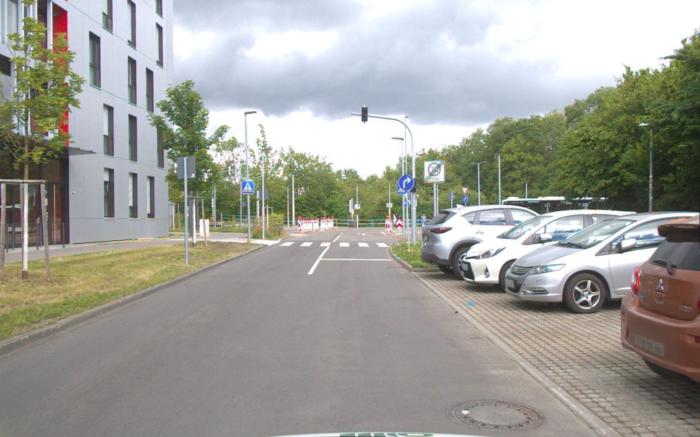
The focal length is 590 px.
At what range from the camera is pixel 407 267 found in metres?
17.5

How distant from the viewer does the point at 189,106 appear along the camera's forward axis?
75.4 feet

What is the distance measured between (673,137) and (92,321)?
52.2ft

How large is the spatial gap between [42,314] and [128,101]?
23.2m

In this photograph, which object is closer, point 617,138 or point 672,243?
point 672,243

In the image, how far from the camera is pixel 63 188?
78.2 feet

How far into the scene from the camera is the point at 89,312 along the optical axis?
8597mm

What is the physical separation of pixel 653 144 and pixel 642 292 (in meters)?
15.7

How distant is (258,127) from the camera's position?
39.5 meters

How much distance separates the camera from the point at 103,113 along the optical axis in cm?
2701

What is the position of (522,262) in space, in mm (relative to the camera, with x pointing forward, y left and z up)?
(9619, -2723, -735)

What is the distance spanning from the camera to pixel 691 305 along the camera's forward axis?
173 inches

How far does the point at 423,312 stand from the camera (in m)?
9.37

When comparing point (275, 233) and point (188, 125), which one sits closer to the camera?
point (188, 125)

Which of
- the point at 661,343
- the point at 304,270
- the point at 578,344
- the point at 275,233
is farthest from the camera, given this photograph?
the point at 275,233

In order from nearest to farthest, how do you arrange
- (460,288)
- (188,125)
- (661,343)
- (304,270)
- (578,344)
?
1. (661,343)
2. (578,344)
3. (460,288)
4. (304,270)
5. (188,125)

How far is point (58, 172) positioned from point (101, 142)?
3265 mm

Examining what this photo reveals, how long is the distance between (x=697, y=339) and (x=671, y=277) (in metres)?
0.62

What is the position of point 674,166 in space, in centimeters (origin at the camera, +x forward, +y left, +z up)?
(2035, -1103, 159)

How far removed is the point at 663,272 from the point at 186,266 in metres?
13.8

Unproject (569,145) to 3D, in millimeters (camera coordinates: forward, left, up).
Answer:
(26516, -9615, 2965)

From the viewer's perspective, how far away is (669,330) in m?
4.58

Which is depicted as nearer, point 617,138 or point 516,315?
point 516,315
